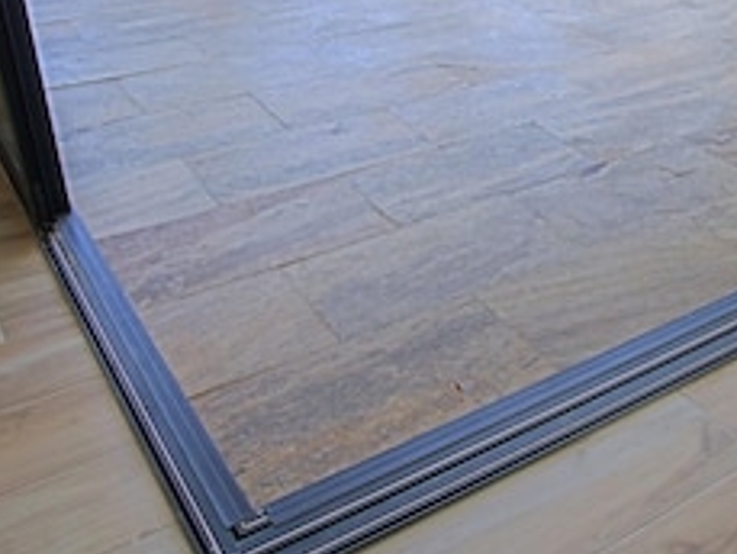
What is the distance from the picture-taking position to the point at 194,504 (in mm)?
1544

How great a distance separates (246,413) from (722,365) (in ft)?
2.80

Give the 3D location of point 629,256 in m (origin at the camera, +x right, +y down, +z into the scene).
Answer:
(0.57, -0.05, 2.06)

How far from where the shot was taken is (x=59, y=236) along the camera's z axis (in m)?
2.18

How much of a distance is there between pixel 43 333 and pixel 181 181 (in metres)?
0.60

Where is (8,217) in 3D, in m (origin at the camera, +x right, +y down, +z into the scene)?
(-0.78, -0.14, 2.30)

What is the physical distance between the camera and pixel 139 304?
6.60 ft

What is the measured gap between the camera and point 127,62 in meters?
3.08

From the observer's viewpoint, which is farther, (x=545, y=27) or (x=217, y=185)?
(x=545, y=27)

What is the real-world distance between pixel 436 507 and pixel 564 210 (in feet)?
3.12

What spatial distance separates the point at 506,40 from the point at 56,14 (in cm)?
156

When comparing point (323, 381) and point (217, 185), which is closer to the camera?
point (323, 381)

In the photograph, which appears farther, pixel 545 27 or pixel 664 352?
pixel 545 27

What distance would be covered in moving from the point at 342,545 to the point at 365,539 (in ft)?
0.11

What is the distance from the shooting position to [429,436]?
1.64m

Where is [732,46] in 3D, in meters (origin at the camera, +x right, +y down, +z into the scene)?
(1.23, -0.77, 3.06)

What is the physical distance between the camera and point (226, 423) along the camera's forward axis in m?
1.71

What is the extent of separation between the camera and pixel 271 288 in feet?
6.68

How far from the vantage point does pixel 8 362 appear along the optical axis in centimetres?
188

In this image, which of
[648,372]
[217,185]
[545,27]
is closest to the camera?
[648,372]

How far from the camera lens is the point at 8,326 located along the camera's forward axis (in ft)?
6.45

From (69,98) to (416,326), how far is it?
58.0 inches

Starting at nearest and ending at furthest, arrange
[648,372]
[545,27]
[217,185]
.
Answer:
[648,372] < [217,185] < [545,27]
